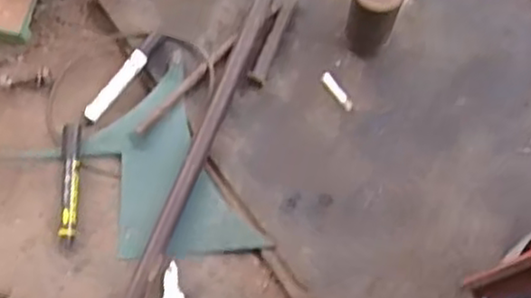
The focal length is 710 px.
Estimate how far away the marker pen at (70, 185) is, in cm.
75.3
